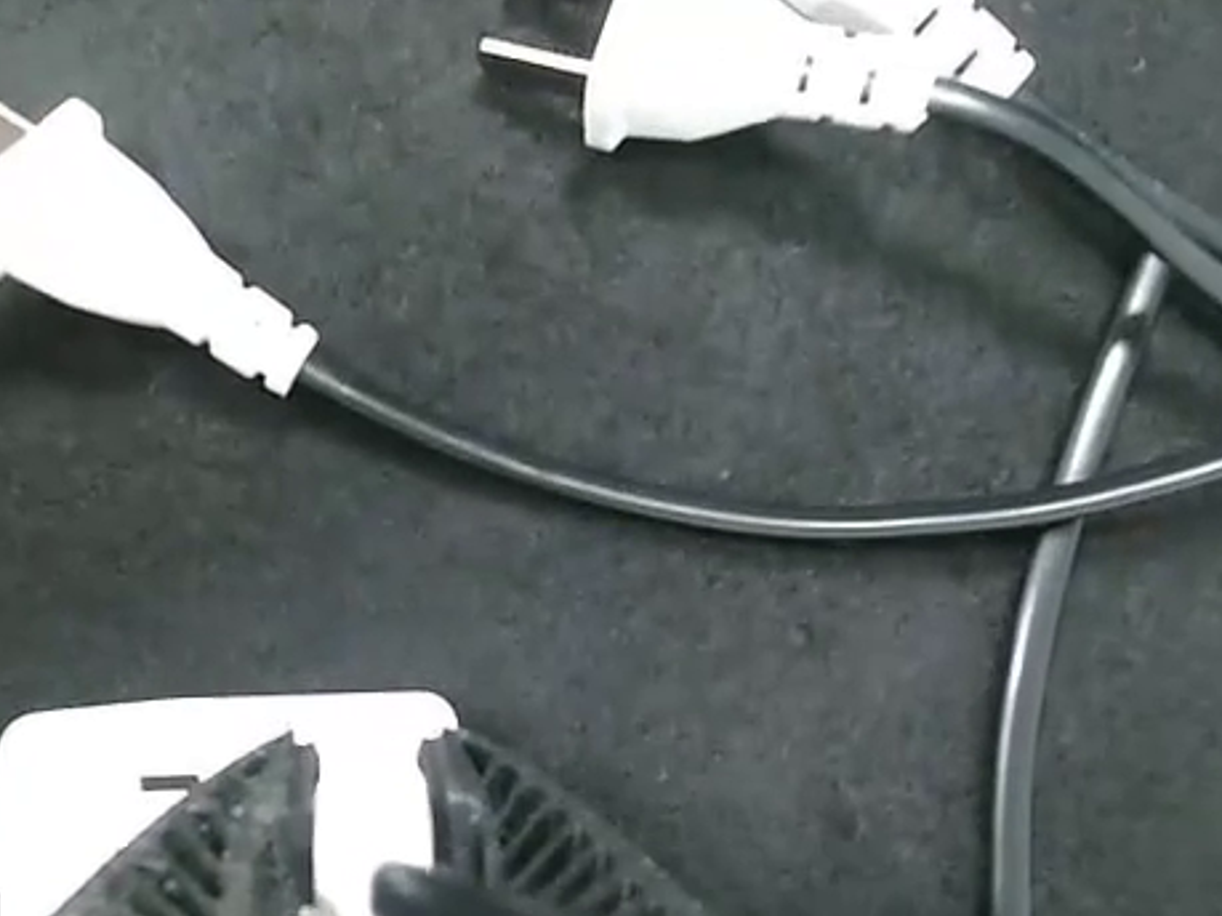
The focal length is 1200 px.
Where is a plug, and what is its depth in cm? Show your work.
Location: (685, 67)
Edge pixels: (548, 77), (1016, 44)
Span in the image = √((1016 - 548)² + (77 - 44)²) = 469 px
Physical span ≈ 5.7 cm
Depth = focal length × physical span / span in the image = 1200 × 5.7 / 469 = 14.6 cm
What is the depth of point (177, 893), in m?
0.106
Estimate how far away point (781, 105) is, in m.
0.143
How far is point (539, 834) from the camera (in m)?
0.114
